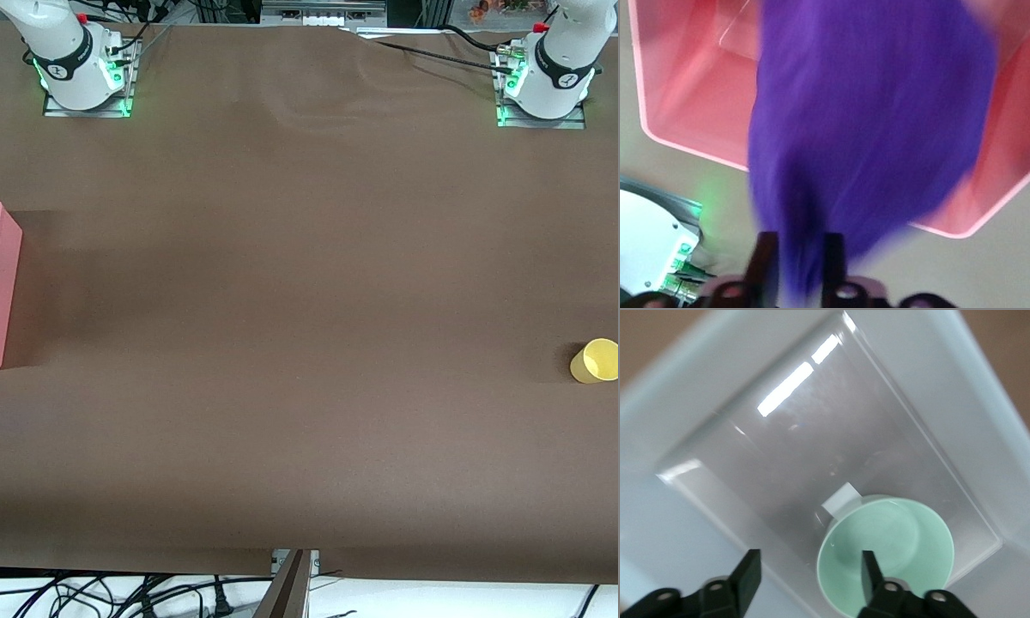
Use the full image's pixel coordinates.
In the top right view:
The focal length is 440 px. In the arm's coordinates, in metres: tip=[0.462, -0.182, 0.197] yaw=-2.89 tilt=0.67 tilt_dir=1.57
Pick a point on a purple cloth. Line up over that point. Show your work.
Purple cloth: at (864, 76)
Where the gripper would land: (803, 259)
Offset right in the image: about 0.009 m
Offset up in the image: about 0.005 m
Image right, in the arm's axes = (cos(yaw), sin(yaw)) = (cos(-2.89), sin(-2.89)) = (-0.969, -0.249)
Image up, in the arm's axes = (-sin(yaw), cos(yaw)) = (0.249, -0.969)
Move = offset right * image right + offset up * image up = 0.009 * (-0.969, -0.249) + 0.005 * (0.249, -0.969) = (-0.007, -0.007) m
Goal = tip + move = (0.462, -0.182) + (-0.007, -0.007) = (0.455, -0.189) m
Length of the move = sqrt((-0.007)^2 + (-0.007)^2) = 0.010 m
Already lined up (within 0.02 m)? 0.010 < 0.02, so yes
